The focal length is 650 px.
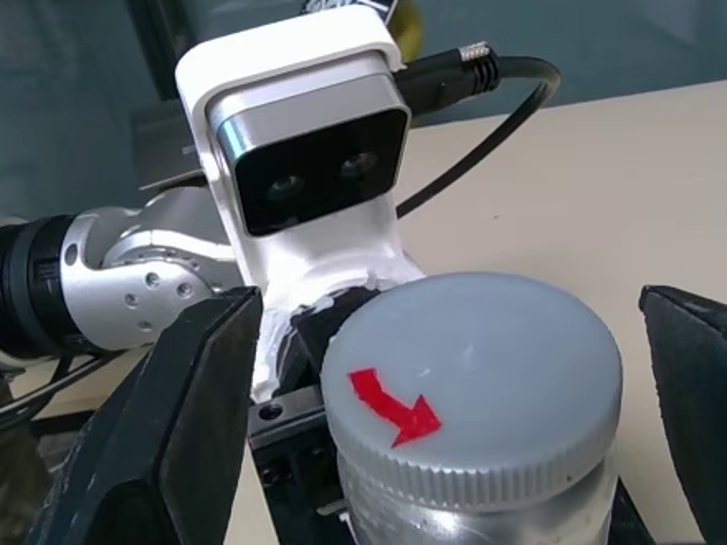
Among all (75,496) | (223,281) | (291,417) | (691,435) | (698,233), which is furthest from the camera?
(698,233)

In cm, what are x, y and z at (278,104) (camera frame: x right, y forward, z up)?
(-2.0, 15.8, 4.0)

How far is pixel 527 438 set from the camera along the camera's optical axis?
0.10 m

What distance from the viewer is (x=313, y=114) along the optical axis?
157mm

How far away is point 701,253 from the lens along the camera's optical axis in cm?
38.4

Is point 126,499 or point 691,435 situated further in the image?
point 691,435

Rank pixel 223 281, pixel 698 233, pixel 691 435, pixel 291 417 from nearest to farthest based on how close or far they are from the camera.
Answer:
1. pixel 691 435
2. pixel 291 417
3. pixel 223 281
4. pixel 698 233

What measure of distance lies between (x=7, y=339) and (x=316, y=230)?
14.9 centimetres

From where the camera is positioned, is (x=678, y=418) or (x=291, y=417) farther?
(x=291, y=417)

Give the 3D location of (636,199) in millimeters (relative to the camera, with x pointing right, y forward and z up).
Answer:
(194, 450, 52)

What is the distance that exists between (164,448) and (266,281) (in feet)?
0.41

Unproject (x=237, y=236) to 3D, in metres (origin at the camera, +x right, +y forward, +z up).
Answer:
(-0.036, 0.188, 0.010)

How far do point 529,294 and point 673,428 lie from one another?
3.6cm

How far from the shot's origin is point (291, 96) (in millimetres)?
159

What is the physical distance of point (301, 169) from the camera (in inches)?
6.52

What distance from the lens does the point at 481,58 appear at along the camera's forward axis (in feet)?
0.61

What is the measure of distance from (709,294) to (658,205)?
0.11 meters

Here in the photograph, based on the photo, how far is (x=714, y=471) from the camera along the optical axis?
0.09 m

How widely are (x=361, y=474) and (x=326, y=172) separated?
0.09 m

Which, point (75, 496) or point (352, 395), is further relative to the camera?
point (352, 395)

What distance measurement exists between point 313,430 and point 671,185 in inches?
15.48

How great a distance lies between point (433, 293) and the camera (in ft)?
0.43

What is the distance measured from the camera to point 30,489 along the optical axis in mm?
827
